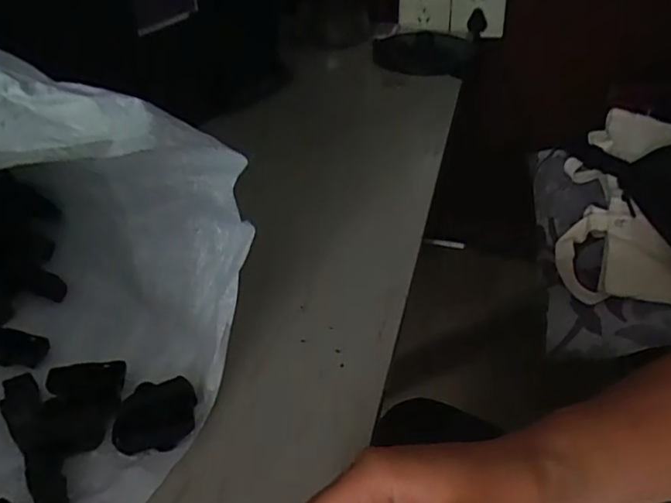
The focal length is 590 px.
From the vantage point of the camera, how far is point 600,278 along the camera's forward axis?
69.7cm

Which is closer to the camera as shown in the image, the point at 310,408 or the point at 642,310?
the point at 310,408

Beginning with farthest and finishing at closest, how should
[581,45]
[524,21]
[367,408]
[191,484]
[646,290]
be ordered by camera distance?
[581,45] → [524,21] → [646,290] → [367,408] → [191,484]

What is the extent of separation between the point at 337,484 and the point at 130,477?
14.9 centimetres

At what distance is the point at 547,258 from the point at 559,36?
397 millimetres

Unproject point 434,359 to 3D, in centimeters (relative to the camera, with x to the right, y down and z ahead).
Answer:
(18.9, 20.7, 113.0)

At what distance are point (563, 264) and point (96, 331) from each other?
1.806 feet

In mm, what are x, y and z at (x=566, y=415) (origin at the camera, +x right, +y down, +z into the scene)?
(117, 83, 298)

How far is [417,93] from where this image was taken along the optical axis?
2.554 feet

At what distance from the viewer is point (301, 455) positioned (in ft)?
1.136

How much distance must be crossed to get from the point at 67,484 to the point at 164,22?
525mm

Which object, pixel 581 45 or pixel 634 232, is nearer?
pixel 634 232

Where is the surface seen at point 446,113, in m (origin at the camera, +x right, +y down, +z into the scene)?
(0.154, -0.193, 0.825)

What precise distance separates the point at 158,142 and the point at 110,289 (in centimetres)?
16.9

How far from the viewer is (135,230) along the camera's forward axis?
417 mm

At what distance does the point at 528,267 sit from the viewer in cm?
121.9

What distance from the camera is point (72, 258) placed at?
47.4 centimetres

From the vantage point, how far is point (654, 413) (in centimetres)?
30.2

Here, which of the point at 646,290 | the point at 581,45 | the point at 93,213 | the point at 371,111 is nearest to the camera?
the point at 93,213

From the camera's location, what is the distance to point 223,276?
0.391 m

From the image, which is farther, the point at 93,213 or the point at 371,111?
the point at 371,111

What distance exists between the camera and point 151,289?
41.7 cm

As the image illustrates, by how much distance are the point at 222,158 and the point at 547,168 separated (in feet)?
1.995
